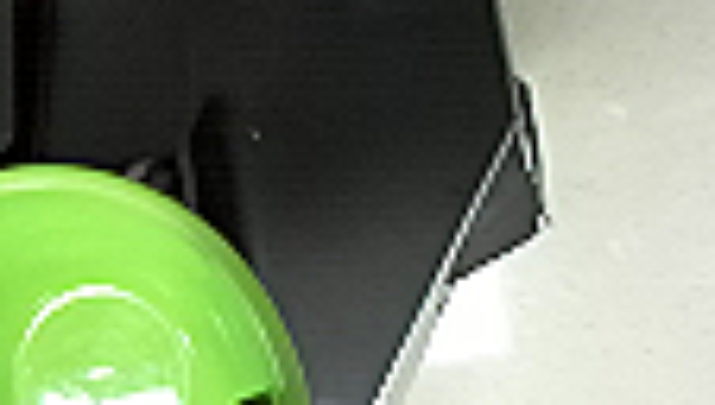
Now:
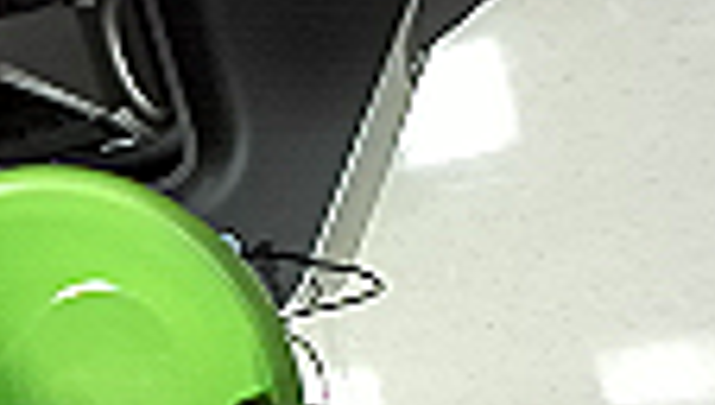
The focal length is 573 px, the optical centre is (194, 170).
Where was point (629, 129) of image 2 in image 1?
[652, 388]
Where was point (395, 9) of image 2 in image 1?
[436, 245]
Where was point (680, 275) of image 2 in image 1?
out of view
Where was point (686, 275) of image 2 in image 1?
out of view
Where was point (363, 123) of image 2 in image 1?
[394, 358]
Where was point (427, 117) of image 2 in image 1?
[439, 335]
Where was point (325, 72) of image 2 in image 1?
[358, 296]
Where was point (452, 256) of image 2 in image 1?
out of view
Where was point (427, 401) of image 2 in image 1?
out of view
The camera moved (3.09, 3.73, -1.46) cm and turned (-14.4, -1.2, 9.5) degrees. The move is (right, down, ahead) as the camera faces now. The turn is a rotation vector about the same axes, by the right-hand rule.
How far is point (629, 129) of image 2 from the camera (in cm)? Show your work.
Match in image 1: (652, 388)
Lens distortion: small
With the camera's turn undone = (652, 388) rotated by (14.4, 1.2, -9.5) degrees = (668, 162)
Parallax in x = 668 - 629 = 39 px
Pixels from centre = 668 - 194 = 474 px
Depth = (focal length * move right - pixels from centre * move ahead) / parallax = (573 * 3.09 - 474 * (-1.46)) / 39 = (1770.57 - (-692.04)) / 39 = 2462.61 / 39 = 63.1 cm
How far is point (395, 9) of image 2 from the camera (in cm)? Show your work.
Match in image 1: (436, 245)
Lens distortion: small
With the camera's turn undone = (436, 245) rotated by (14.4, 1.2, -9.5) degrees = (449, 58)
Parallax in x = 449 - 395 = 54 px
Pixels from centre = 449 - 194 = 255 px
Depth = (focal length * move right - pixels from centre * move ahead) / parallax = (573 * 3.09 - 255 * (-1.46)) / 54 = (1770.57 - (-372.3)) / 54 = 2142.87 / 54 = 39.7 cm
